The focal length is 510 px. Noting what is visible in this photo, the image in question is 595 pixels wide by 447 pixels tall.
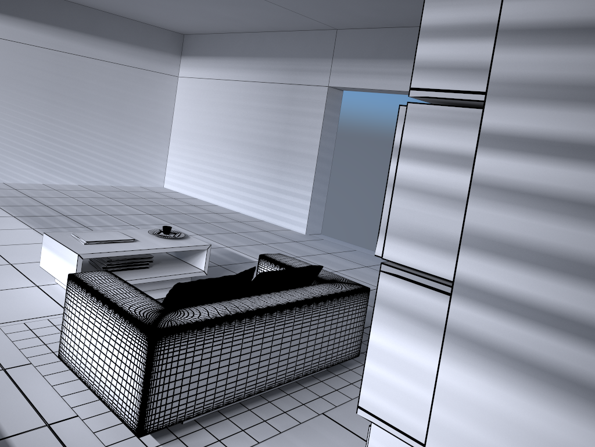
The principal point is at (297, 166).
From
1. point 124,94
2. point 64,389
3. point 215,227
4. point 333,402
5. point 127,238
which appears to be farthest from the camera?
point 124,94

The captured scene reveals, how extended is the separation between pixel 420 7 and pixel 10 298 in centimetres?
480

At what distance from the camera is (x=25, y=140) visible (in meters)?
8.29

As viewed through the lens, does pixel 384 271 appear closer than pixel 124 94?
Yes

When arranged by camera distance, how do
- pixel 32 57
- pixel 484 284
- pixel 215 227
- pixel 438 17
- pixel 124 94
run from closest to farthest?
pixel 484 284, pixel 438 17, pixel 215 227, pixel 32 57, pixel 124 94

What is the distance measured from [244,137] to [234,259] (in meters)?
3.42

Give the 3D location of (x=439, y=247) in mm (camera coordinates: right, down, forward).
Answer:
(339, 193, 1221)

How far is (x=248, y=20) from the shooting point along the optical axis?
7.80 meters

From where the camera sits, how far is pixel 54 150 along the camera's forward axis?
8645 mm

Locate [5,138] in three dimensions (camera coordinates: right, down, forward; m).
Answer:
(-4.60, -0.44, 8.07)

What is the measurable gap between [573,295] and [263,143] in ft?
25.0

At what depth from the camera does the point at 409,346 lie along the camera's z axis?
126 centimetres

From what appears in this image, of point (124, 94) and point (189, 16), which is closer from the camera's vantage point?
point (189, 16)

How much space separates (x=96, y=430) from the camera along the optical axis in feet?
7.71

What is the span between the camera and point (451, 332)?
100 cm

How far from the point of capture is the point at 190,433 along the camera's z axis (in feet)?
7.98

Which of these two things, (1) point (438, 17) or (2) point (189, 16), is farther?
(2) point (189, 16)

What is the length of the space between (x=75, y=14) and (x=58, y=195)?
3.07 m

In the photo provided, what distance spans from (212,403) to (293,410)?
1.63 ft

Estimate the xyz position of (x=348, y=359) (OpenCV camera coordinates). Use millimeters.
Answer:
(331, 1259, 3337)

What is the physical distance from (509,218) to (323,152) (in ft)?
22.1

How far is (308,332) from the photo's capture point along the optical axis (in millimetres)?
2979

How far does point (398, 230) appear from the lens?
1299 millimetres
